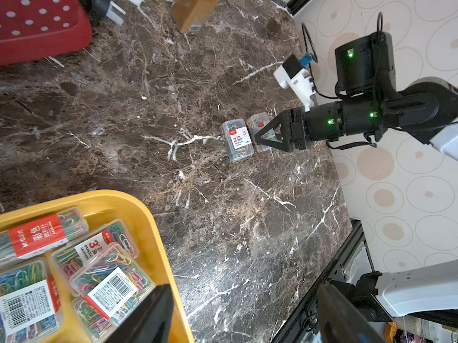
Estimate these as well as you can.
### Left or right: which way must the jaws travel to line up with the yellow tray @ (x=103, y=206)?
For the yellow tray @ (x=103, y=206), it's left.

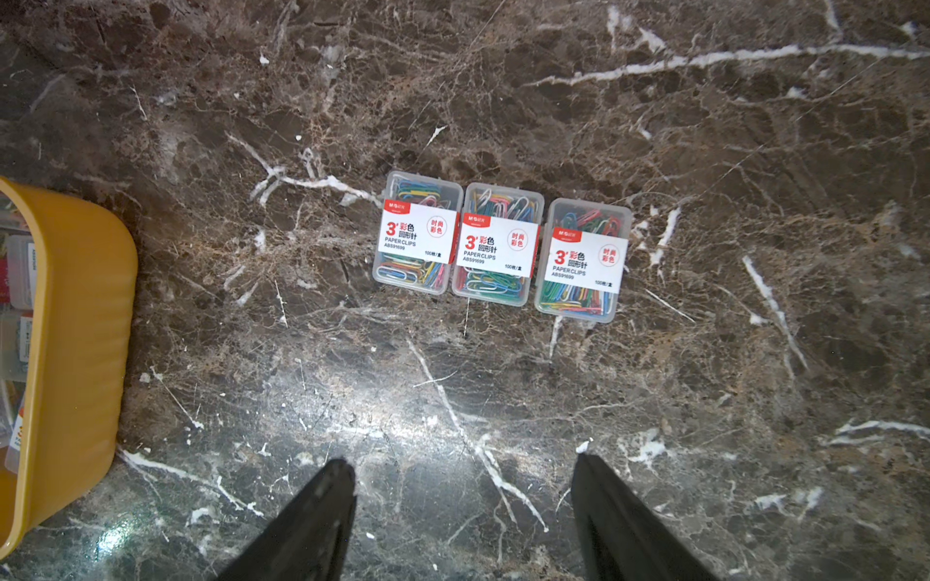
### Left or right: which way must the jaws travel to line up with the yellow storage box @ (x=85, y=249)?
For the yellow storage box @ (x=85, y=249), it's left.

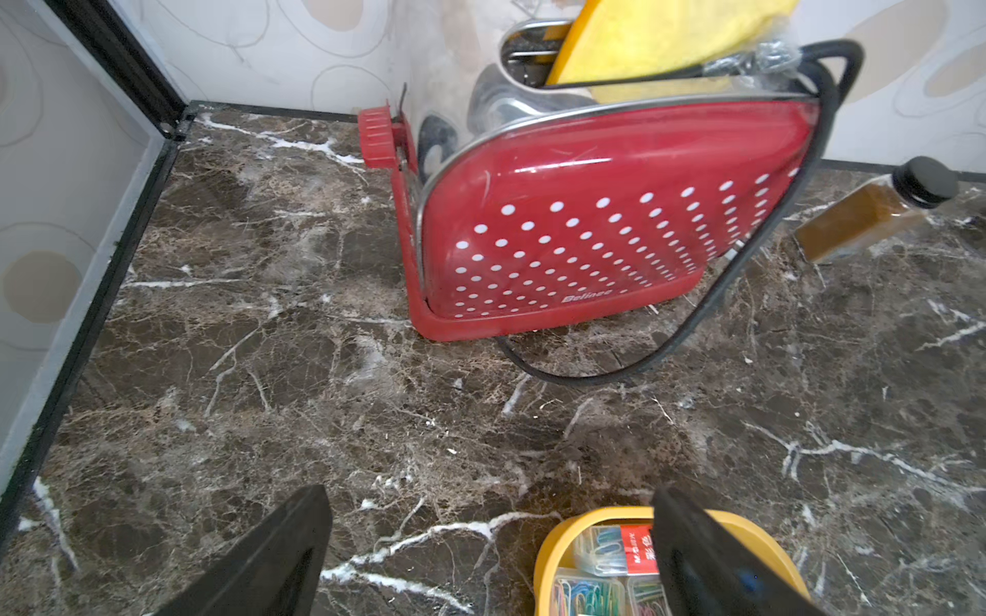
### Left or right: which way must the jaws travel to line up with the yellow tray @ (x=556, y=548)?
For the yellow tray @ (x=556, y=548), it's right.

